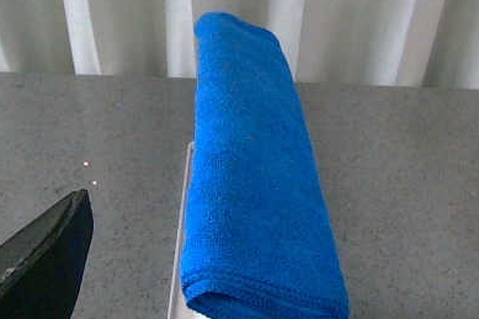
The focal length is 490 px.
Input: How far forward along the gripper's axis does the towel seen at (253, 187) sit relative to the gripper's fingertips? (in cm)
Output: 18.7
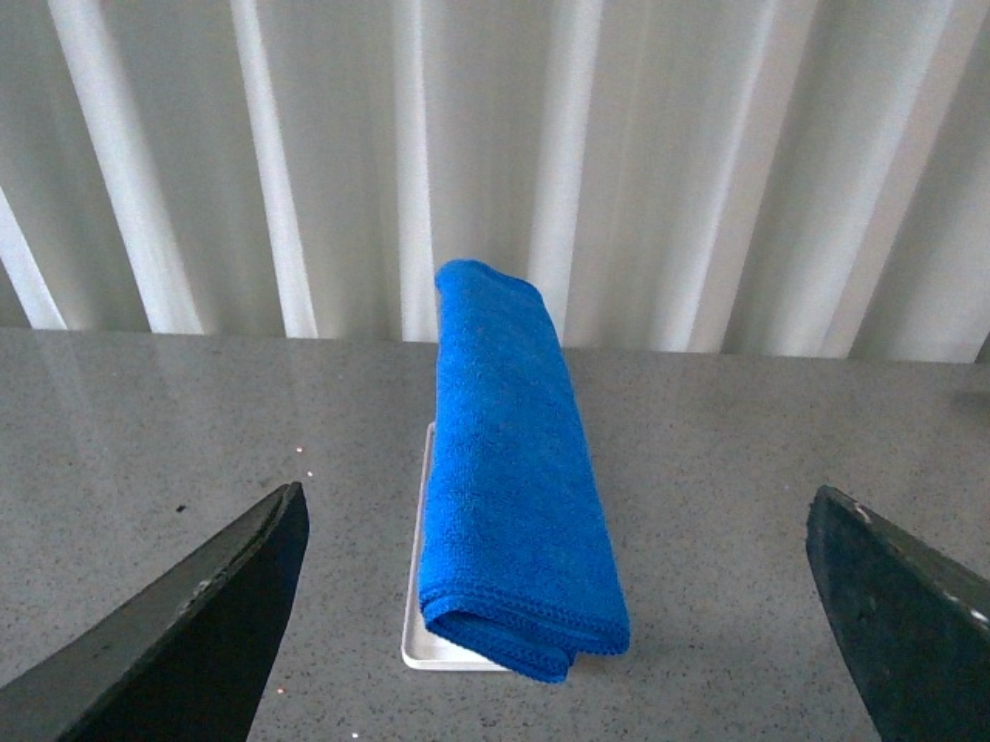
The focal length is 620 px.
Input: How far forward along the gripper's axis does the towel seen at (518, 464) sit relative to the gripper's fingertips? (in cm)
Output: 19.9
